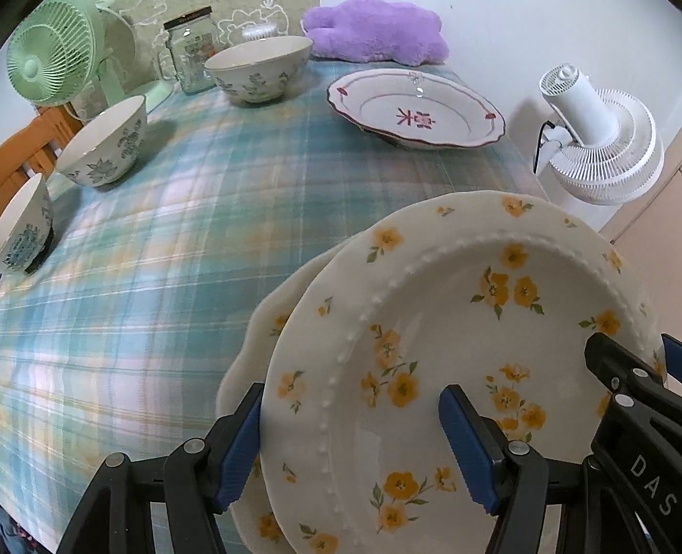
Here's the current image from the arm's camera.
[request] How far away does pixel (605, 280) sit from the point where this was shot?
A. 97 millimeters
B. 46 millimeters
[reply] A.
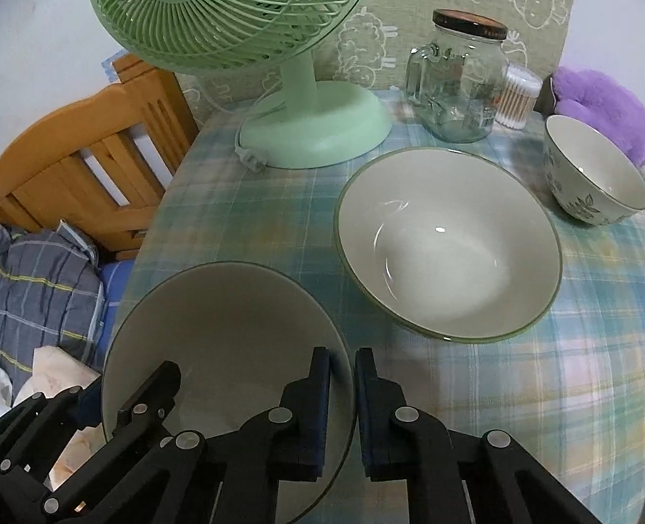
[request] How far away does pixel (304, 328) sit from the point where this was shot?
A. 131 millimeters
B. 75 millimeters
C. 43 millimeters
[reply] A.
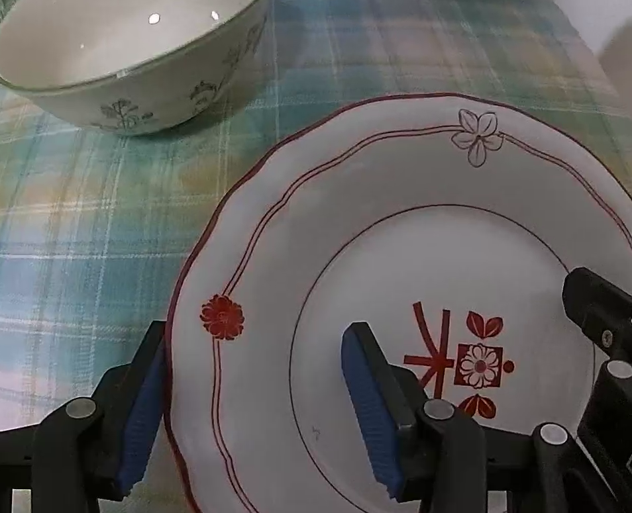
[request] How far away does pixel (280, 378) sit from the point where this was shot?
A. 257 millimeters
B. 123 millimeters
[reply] B.
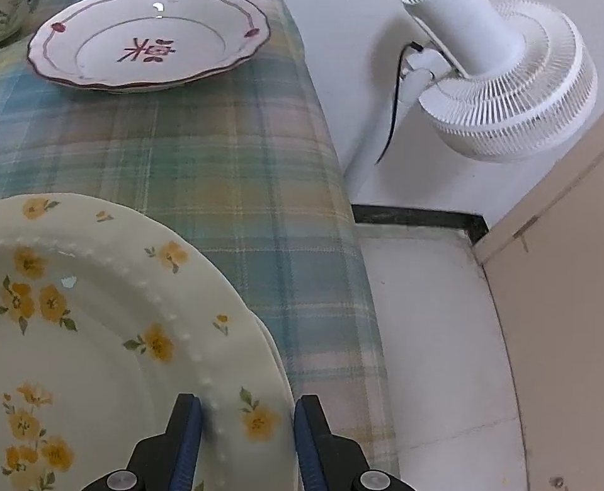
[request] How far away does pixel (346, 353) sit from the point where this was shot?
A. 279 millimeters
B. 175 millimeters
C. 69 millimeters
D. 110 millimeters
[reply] B.
